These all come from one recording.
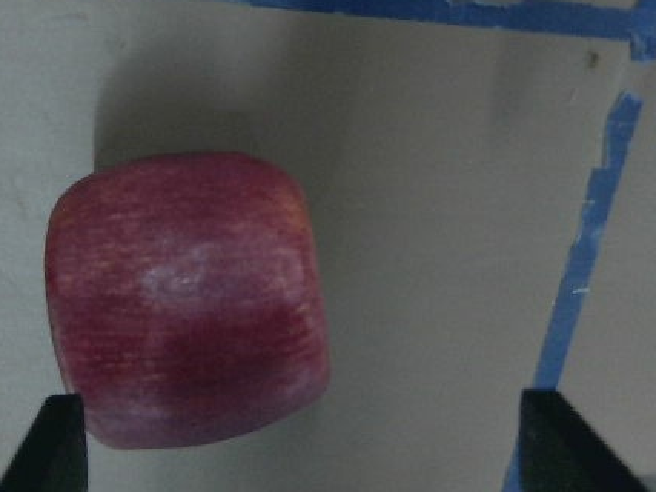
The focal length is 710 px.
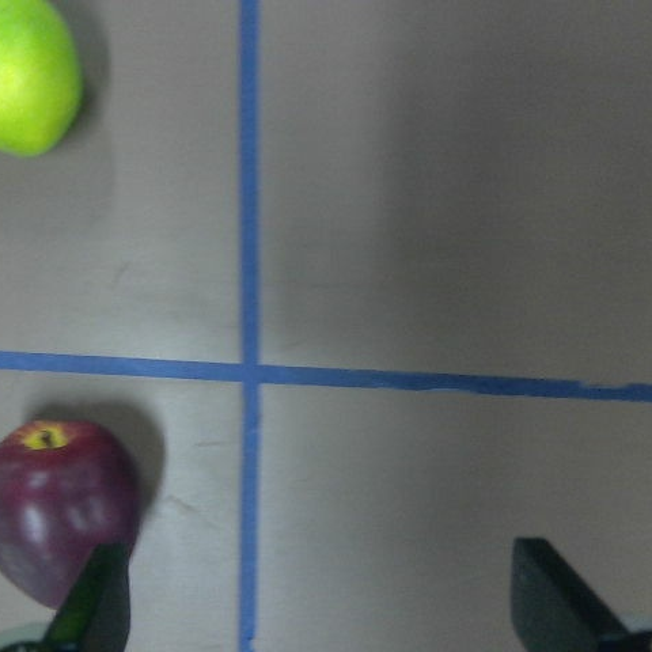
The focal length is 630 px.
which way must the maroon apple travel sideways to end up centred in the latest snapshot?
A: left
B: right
B
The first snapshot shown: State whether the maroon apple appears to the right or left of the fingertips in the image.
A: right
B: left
B
